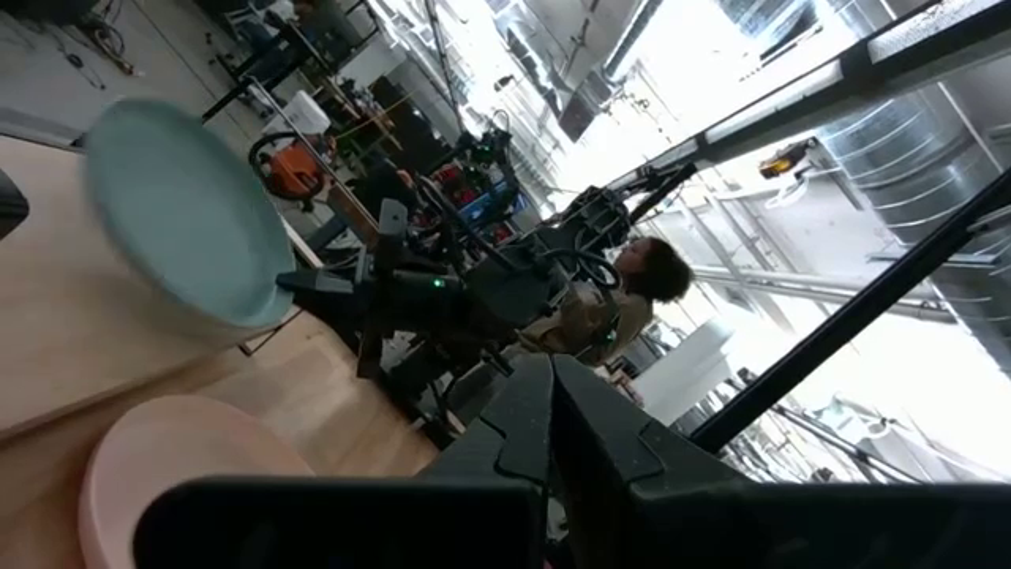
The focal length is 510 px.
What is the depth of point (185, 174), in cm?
42.5
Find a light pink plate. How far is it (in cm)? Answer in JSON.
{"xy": [184, 437], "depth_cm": 36.7}
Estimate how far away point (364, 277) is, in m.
0.438
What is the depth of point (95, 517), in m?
0.275
